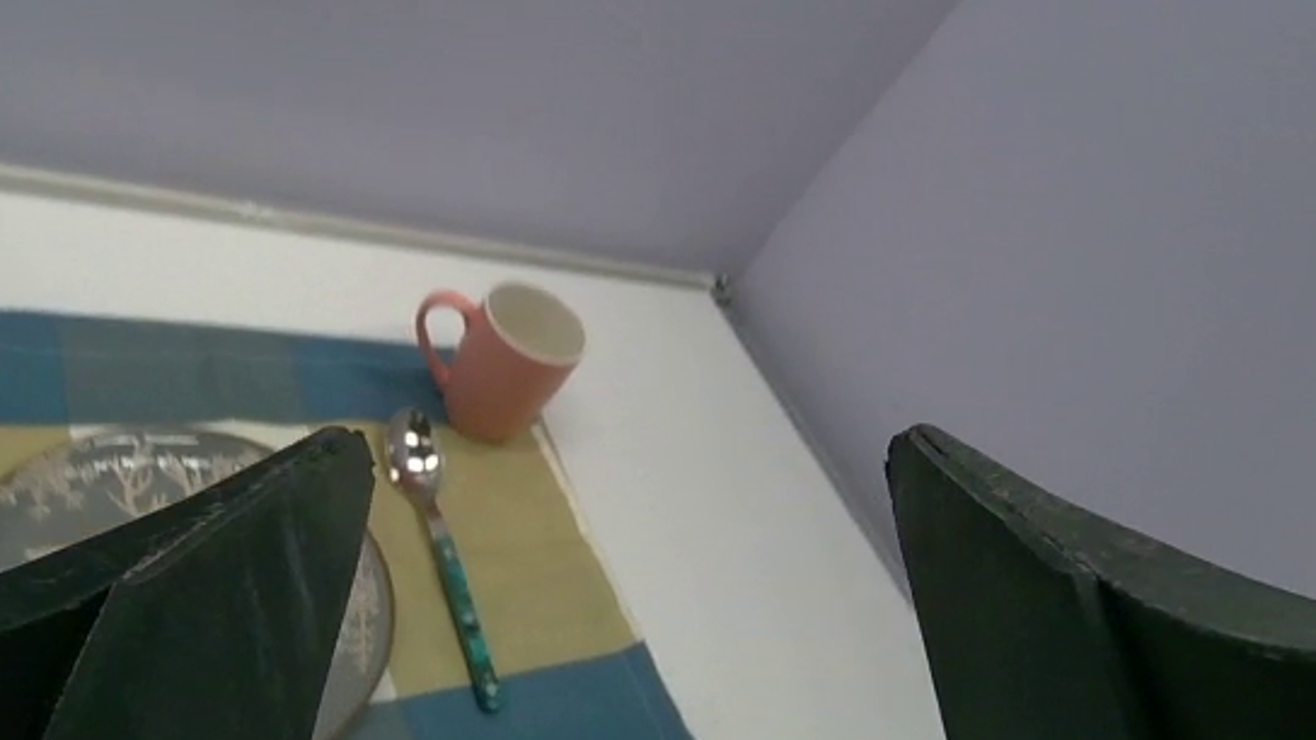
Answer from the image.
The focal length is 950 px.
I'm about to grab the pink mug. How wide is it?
Probably around 0.113 metres.

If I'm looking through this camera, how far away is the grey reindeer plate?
Estimated at 0.504 metres.

